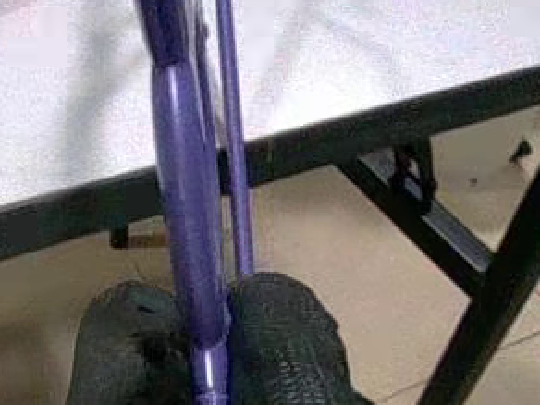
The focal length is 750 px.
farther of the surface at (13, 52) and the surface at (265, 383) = surface at (13, 52)
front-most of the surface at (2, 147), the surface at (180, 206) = surface at (180, 206)
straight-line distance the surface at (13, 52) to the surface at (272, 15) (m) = 0.085
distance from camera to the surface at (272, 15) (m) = 0.248
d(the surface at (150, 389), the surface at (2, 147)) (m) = 0.128
